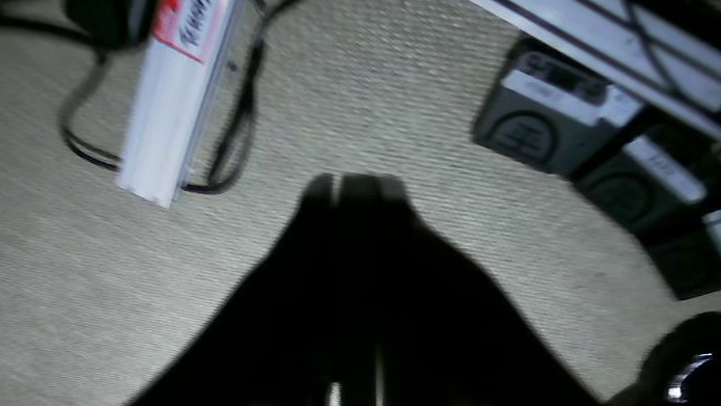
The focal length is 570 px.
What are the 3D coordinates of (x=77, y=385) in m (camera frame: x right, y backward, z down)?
(-0.463, -0.914, 0.299)

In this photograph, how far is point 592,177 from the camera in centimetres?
59.5

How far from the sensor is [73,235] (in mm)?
765

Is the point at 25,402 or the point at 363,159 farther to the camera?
the point at 25,402

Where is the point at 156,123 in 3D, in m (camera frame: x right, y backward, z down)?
(-0.214, -0.609, -0.082)

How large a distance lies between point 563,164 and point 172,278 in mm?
526

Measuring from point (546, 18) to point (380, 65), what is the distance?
18.4 centimetres

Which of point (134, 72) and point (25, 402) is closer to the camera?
point (134, 72)

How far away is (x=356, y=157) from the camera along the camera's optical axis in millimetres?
662

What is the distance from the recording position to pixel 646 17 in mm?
474

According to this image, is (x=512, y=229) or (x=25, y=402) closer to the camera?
(x=512, y=229)

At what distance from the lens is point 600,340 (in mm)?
751

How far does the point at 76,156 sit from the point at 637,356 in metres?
0.774

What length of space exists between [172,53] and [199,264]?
301 mm

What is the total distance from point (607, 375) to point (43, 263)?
2.651 feet

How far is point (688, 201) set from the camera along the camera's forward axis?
0.591 metres

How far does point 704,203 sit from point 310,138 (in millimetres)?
428

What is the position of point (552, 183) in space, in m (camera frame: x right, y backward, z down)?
(0.219, -0.648, -0.021)

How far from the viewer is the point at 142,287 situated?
79.7 cm

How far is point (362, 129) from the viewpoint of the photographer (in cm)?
64.5

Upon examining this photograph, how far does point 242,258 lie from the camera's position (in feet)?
2.466
